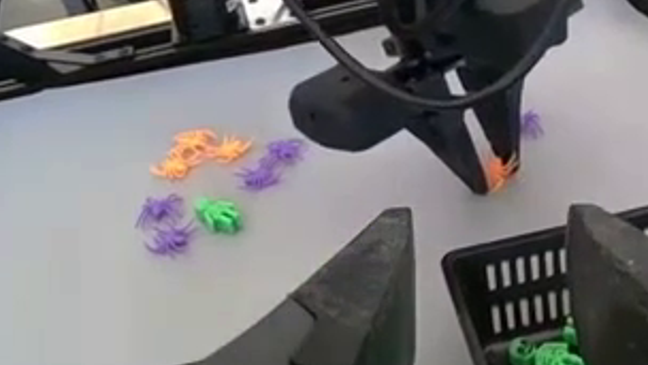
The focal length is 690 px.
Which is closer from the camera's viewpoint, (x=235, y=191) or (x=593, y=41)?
(x=235, y=191)

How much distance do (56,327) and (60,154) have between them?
17.7 cm

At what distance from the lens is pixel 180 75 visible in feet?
1.990

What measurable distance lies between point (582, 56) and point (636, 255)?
477mm

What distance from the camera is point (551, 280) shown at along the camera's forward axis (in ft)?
1.013

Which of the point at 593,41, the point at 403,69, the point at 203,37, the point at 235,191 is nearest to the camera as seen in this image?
the point at 403,69

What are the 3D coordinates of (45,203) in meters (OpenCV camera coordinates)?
(-0.183, 0.013, 0.495)

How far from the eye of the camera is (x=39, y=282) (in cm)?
43.3

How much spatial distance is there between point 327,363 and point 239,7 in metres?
0.591

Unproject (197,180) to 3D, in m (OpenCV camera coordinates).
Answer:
(-0.083, -0.002, 0.482)

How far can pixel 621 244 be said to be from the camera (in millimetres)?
86

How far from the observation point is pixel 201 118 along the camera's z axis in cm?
54.4

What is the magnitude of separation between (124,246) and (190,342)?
9.8 cm

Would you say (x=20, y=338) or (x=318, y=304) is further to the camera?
(x=20, y=338)

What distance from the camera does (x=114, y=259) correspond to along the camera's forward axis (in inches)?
17.14

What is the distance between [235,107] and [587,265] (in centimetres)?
47.5

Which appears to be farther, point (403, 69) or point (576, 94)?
point (576, 94)

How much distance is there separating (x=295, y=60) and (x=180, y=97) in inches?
3.85

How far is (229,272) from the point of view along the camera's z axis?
1.336 feet

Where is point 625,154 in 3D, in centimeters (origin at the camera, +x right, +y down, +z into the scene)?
(19.0, -1.7, 41.8)

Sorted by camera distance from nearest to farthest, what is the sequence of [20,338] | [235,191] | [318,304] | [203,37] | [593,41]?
[318,304]
[20,338]
[235,191]
[593,41]
[203,37]

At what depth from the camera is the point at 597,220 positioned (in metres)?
0.094

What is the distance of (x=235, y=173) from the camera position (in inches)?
18.91
